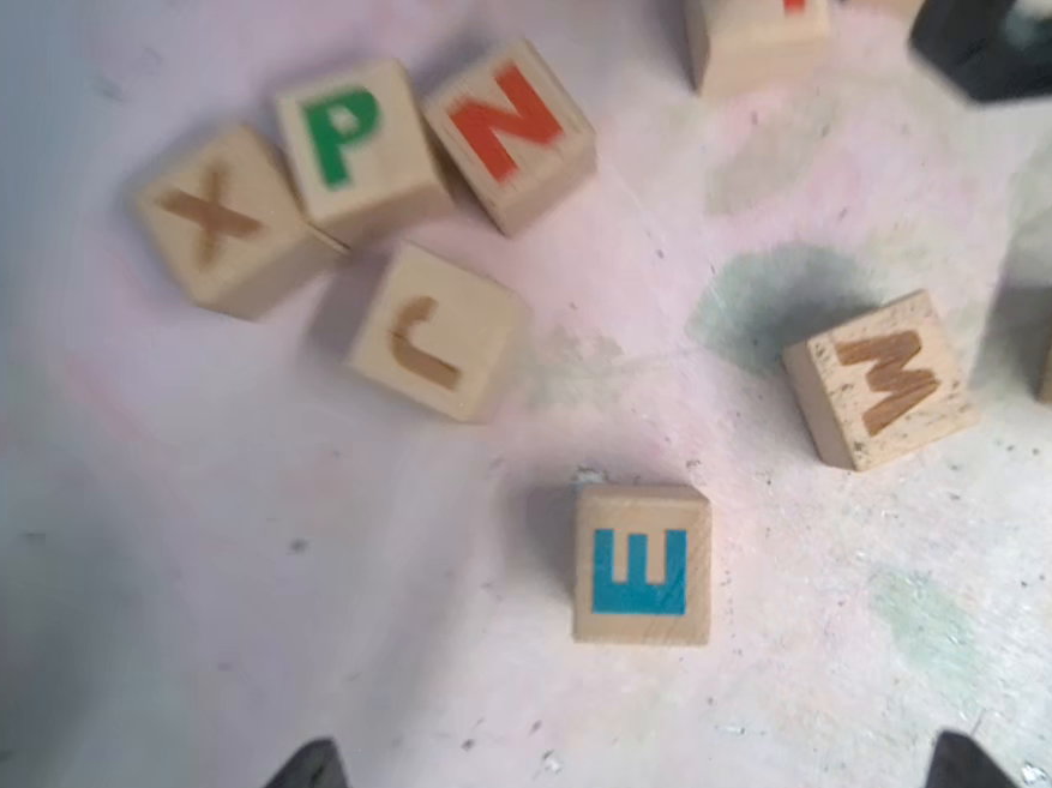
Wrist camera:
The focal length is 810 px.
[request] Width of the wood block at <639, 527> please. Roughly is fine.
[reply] 1 in
